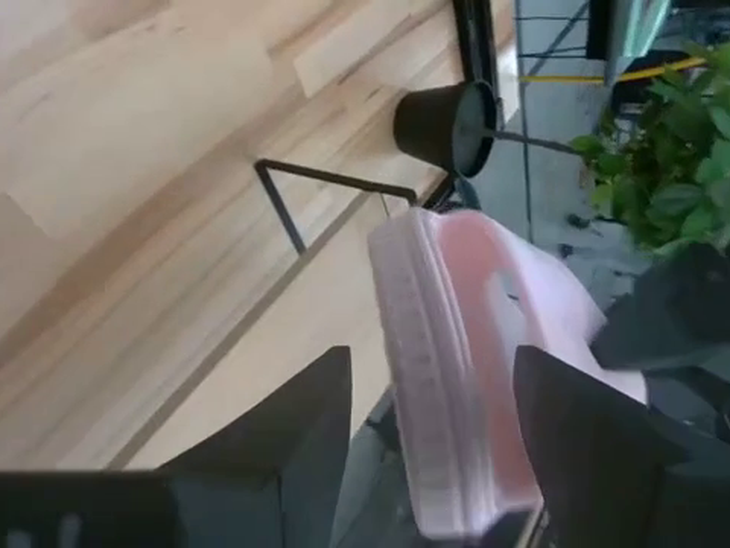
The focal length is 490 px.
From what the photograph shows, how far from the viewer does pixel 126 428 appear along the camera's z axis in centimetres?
44.7

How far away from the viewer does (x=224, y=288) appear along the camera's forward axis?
19.49 inches

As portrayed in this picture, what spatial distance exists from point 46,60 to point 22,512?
376 millimetres

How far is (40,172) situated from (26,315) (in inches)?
3.98

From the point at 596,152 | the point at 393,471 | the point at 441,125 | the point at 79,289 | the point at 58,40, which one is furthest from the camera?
the point at 393,471

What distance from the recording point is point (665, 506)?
2.21 inches

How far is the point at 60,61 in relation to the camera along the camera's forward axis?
1.096ft

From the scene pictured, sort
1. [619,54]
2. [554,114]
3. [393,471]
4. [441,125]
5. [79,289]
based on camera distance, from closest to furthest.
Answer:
[79,289]
[441,125]
[619,54]
[393,471]
[554,114]

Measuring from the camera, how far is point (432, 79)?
0.689 m

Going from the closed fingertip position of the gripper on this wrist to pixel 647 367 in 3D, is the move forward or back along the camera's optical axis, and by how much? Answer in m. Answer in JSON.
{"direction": "forward", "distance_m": 0.078}

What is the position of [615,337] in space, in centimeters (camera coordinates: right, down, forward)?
(9.7, 2.5, 18.5)

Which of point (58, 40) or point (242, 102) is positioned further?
point (242, 102)

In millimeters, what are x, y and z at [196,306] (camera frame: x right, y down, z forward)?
(-158, 31, 474)

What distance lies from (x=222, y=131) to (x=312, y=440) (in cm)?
42.2

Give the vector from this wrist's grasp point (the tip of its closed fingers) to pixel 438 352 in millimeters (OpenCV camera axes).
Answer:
(3, 2, 22)

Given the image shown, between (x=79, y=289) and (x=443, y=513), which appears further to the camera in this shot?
(x=79, y=289)

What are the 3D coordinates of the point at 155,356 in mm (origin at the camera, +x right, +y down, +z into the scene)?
(-187, 75, 452)

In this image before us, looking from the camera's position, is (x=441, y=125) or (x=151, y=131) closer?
(x=151, y=131)

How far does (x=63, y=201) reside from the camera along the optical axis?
1.174 feet

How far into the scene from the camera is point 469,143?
627mm

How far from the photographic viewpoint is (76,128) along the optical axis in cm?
35.3

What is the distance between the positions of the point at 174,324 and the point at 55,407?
0.110 meters

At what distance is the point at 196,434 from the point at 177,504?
306mm

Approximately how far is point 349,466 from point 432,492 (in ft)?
7.651

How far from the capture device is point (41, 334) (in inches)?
14.58

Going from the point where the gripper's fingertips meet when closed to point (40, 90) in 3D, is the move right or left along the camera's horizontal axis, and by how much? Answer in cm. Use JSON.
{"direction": "left", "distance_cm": 22.7}

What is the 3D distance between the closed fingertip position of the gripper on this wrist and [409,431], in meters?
0.031
